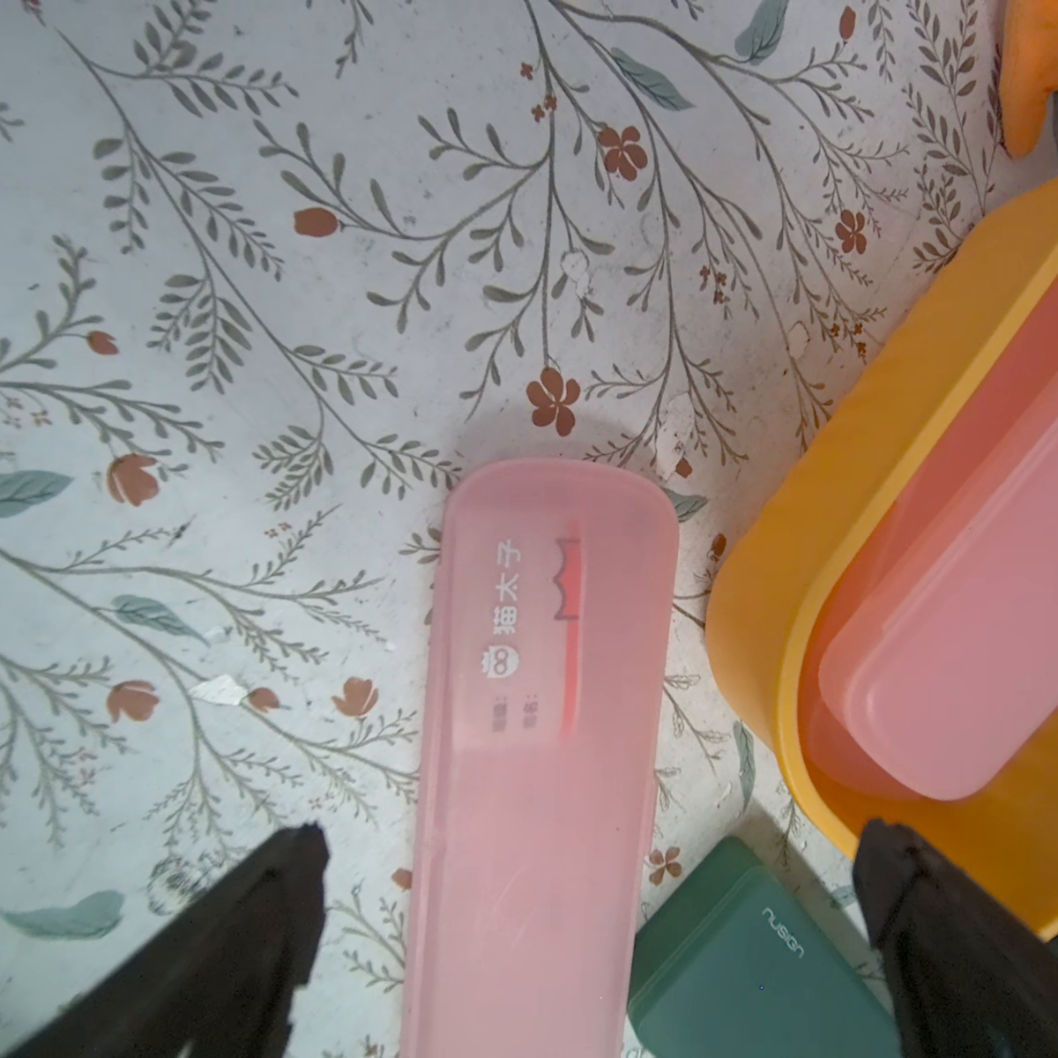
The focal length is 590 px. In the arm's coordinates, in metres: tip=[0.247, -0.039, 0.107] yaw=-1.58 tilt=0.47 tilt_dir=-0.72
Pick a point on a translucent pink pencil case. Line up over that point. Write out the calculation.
Translucent pink pencil case: at (553, 607)
Where the gripper would land: (519, 672)
Error right in the image ≈ 0.010 m
Error up in the image ≈ 0.017 m
Image right, in the arm's axes = (cos(yaw), sin(yaw)) = (cos(-1.58), sin(-1.58)) = (-0.009, -1.000)
Image up, in the arm's axes = (-sin(yaw), cos(yaw)) = (1.000, -0.009)
Move = error right × image right + error up × image up = 0.010 × (-0.009, -1.000) + 0.017 × (1.000, -0.009) = (0.017, -0.010) m
Target = tip + move = (0.247, -0.039) + (0.017, -0.010) = (0.264, -0.049) m
Length of the move = √(0.017² + (-0.010)²) = 0.01972 m
Already lined up (within 0.02 m)? 0.01972 < 0.02, so yes
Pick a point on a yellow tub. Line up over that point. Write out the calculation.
Yellow tub: at (1040, 835)
Where the gripper would land: (519, 672)
Error right in the image ≈ 0.176 m
Error up in the image ≈ -0.064 m
Image right, in the arm's axes = (cos(yaw), sin(yaw)) = (cos(-1.58), sin(-1.58)) = (-0.009, -1.000)
Image up, in the arm's axes = (-sin(yaw), cos(yaw)) = (1.000, -0.009)
Move = error right × image right + error up × image up = 0.176 × (-0.009, -1.000) + (-0.064) × (1.000, -0.009) = (-0.066, -0.175) m
Target = tip + move = (0.247, -0.039) + (-0.066, -0.175) = (0.181, -0.214) m
Length of the move = √((-0.066)² + (-0.175)²) = 0.187 m
Already lined up (within 0.02 m)? 0.187 ≥ 0.02, so no
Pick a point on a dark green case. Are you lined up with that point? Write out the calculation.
Dark green case: at (747, 986)
Where the gripper would land: (519, 672)
Error right in the image ≈ 0.076 m
Error up in the image ≈ -0.111 m
Image right, in the arm's axes = (cos(yaw), sin(yaw)) = (cos(-1.58), sin(-1.58)) = (-0.009, -1.000)
Image up, in the arm's axes = (-sin(yaw), cos(yaw)) = (1.000, -0.009)
Move = error right × image right + error up × image up = 0.076 × (-0.009, -1.000) + (-0.111) × (1.000, -0.009) = (-0.112, -0.075) m
Target = tip + move = (0.247, -0.039) + (-0.112, -0.075) = (0.135, -0.114) m
Length of the move = √((-0.112)² + (-0.075)²) = 0.135 m
Lined up (within 0.02 m)? 0.135 ≥ 0.02, so no
